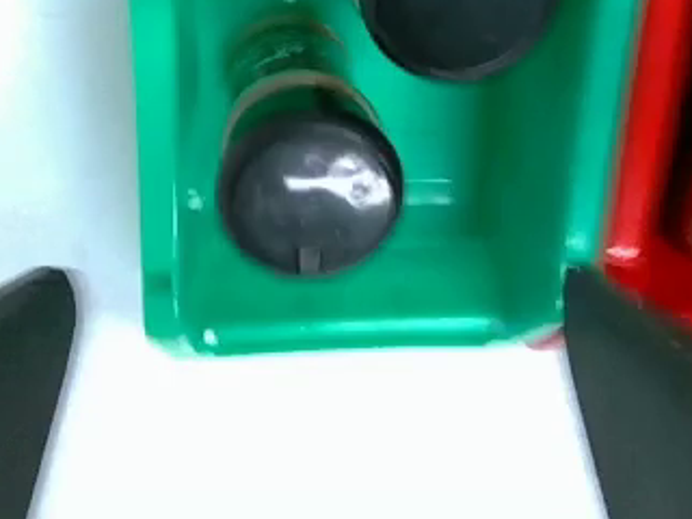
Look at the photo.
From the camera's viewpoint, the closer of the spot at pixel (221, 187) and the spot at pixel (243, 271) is the spot at pixel (221, 187).
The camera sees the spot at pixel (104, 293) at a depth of 307 millimeters.
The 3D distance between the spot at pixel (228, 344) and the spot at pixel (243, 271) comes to 28 millimeters.
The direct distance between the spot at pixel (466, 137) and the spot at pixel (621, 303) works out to 174 millimeters.
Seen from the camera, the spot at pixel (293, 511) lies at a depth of 363 millimeters.
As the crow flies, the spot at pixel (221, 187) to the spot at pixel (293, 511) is 221 millimeters.
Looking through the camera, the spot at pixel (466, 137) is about 289 millimeters away.
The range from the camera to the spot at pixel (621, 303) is 122 millimeters.
